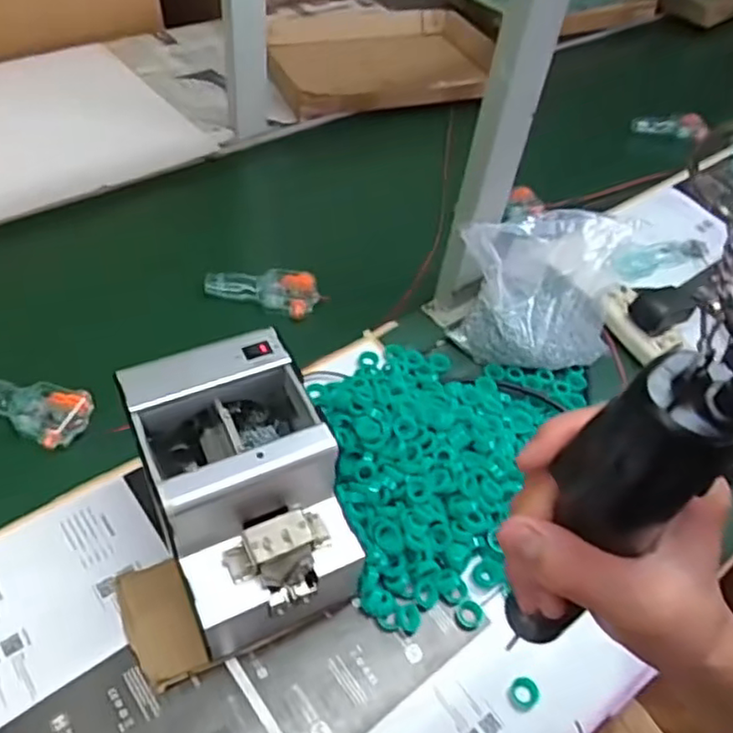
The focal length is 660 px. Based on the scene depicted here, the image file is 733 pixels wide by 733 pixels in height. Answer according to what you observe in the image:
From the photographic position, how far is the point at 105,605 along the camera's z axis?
51.8 centimetres

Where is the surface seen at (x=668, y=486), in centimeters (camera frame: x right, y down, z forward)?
(10.2, 4.0, 22.3)

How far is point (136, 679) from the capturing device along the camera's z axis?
48.7cm

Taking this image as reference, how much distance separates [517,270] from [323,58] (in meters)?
0.612

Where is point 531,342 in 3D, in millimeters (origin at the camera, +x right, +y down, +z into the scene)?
(172, -25, 692)

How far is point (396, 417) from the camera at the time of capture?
612 mm

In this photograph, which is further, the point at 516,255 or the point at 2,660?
the point at 516,255

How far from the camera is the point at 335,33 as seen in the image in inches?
44.73

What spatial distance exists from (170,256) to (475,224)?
1.203 feet

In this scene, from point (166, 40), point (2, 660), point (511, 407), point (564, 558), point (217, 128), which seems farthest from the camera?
point (166, 40)

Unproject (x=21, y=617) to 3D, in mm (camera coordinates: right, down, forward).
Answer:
(-263, 192, 506)

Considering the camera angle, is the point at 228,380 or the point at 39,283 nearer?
the point at 228,380

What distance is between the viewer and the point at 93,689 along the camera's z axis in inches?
18.96

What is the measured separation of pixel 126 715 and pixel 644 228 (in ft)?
2.610

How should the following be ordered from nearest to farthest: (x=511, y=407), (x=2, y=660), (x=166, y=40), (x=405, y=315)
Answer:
(x=2, y=660)
(x=511, y=407)
(x=405, y=315)
(x=166, y=40)

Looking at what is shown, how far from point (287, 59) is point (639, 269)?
0.694 metres

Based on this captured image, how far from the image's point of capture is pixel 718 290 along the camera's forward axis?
0.809 metres

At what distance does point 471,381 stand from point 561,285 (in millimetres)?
139

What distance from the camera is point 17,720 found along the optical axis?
1.527 ft

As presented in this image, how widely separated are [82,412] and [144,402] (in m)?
0.193

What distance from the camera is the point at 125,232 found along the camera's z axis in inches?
31.40

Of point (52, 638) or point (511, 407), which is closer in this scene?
point (52, 638)

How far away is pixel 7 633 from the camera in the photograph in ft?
1.633
